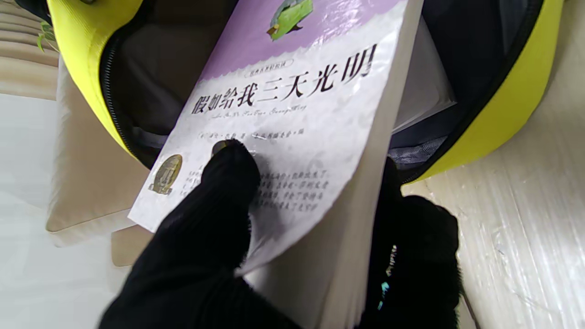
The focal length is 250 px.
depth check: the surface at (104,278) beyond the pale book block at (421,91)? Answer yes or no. Yes.
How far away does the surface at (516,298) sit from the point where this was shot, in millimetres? Somewhere near 160 millimetres.
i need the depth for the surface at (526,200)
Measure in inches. It's roughly 6 inches from the lens.
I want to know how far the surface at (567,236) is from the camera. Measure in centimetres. Looks like 14 centimetres.
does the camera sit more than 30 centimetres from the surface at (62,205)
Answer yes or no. Yes.
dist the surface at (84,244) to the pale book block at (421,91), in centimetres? About 55 centimetres.
